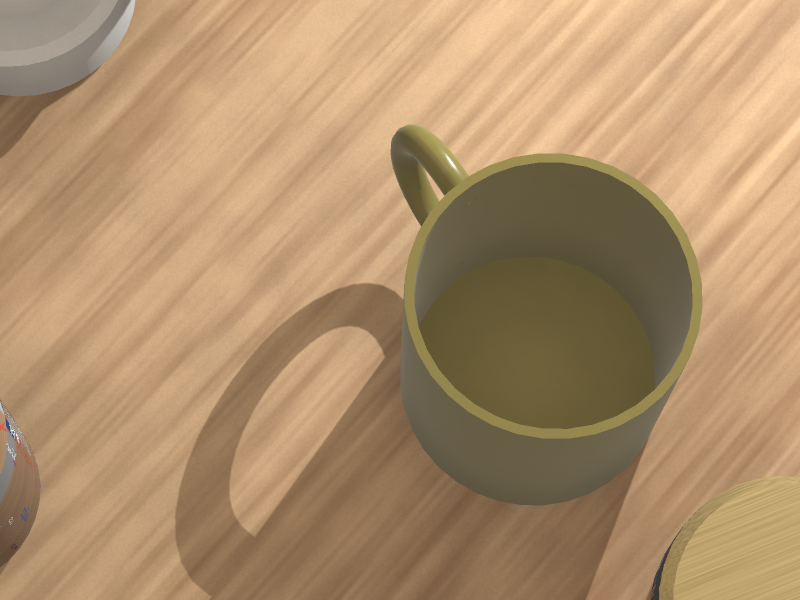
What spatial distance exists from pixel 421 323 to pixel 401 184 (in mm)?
52

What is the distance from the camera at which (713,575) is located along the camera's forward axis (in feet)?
2.342

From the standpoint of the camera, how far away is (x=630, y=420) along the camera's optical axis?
2.181ft

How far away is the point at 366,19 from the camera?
806 mm

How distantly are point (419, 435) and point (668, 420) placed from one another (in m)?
0.086

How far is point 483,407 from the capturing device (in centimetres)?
76.1

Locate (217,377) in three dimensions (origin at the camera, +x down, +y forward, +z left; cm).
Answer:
(2.7, 76.7, 6.3)

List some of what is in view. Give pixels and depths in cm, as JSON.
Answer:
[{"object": "mug", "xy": [539, 318], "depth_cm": 77.0}]

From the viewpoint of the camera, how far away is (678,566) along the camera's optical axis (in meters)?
0.715

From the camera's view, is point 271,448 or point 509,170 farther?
point 271,448

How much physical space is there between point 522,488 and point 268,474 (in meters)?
0.089

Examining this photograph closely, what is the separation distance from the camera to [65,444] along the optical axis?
2.491 feet

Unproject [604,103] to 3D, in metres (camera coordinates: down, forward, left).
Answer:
(-0.070, 0.798, -0.073)

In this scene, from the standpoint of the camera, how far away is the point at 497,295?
30.41 inches

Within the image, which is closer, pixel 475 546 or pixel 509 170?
pixel 509 170

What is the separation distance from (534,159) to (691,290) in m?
0.063

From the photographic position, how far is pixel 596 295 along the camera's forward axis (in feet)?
2.535
